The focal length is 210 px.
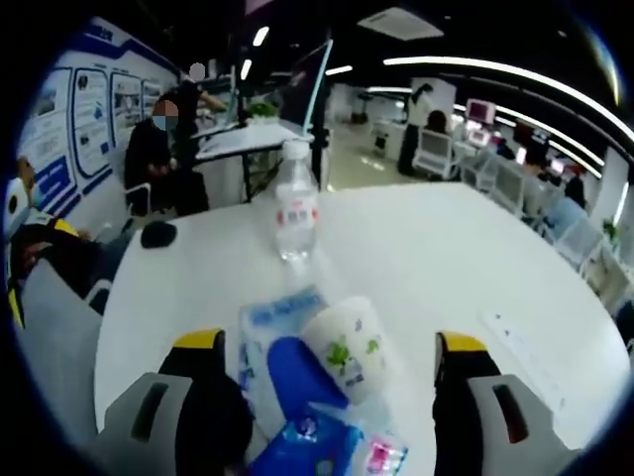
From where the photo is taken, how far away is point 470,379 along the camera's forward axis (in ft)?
0.174

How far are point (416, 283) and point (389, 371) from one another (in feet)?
0.627

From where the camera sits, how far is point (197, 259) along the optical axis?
0.311m

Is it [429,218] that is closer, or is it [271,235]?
[271,235]

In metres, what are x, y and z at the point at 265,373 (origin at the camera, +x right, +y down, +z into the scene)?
(-0.062, 0.135, 0.180)

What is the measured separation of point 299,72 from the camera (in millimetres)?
472

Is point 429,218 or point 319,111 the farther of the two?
point 319,111

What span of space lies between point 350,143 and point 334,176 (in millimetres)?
2351

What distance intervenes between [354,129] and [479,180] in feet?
11.547

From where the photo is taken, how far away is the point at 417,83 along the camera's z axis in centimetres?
354.3

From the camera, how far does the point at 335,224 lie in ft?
1.378

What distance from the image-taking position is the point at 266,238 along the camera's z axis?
0.371 meters

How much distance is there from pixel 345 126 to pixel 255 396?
17.637 ft

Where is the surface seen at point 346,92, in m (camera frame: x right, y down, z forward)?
(0.496, -3.750, 4.312)

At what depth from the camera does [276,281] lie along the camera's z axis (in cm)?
29.2

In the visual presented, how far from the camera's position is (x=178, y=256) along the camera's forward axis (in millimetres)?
312

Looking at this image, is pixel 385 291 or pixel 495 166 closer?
pixel 385 291

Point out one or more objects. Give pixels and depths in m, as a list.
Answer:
- white paper cup (344, 348): 0.150 m
